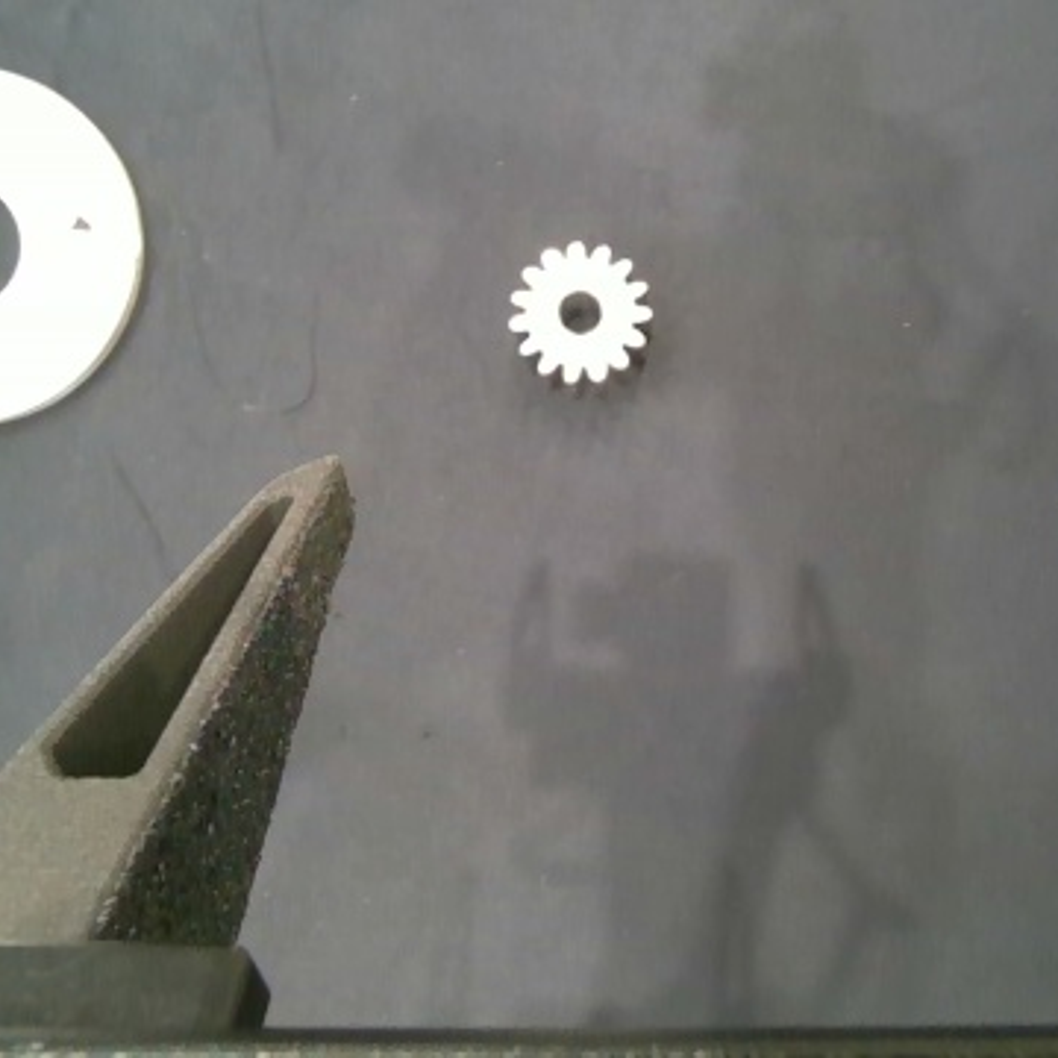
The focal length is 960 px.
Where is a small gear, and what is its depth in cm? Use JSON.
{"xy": [580, 318], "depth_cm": 35.8}
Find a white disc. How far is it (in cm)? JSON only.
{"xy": [24, 148], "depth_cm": 36.7}
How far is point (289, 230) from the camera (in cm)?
37.3
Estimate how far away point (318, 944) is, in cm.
37.2
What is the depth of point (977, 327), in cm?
36.6
